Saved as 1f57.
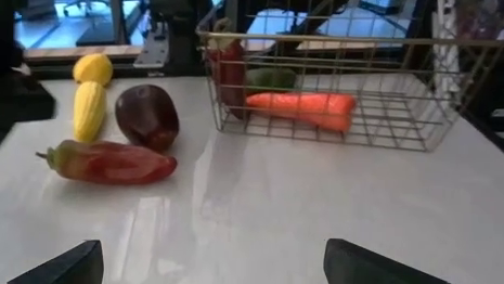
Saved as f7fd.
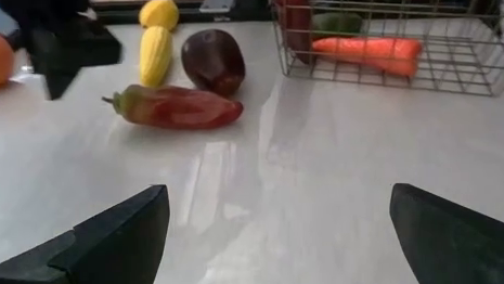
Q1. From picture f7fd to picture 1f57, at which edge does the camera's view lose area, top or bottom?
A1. bottom

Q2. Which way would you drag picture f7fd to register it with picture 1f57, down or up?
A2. down

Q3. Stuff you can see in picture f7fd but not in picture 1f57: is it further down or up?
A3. down

